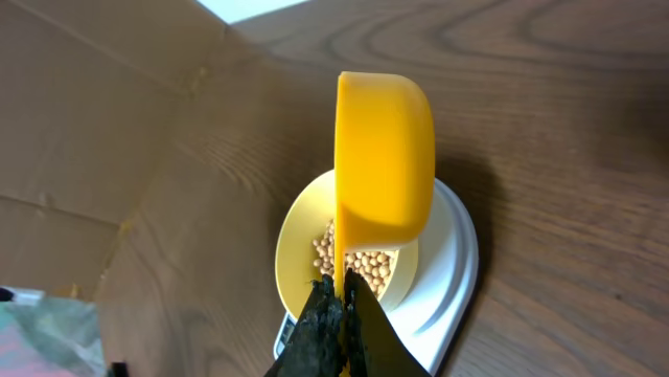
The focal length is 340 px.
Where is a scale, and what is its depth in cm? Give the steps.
Position in the image: (425, 315)
Edge pixels: (416, 270), (472, 291)
Apparent size = sqrt((472 - 416)**2 + (291 - 270)**2) = 60 px
True size ~ 4.0 cm
Depth = focal length * true size / apparent size = 340 * 4.0 / 60 = 22.7 cm
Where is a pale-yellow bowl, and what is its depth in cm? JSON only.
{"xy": [312, 209], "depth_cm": 29.1}
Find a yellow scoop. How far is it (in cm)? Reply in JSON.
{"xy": [384, 134], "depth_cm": 9.8}
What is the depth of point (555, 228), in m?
0.226
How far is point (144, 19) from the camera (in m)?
0.814
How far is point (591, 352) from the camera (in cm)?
19.2
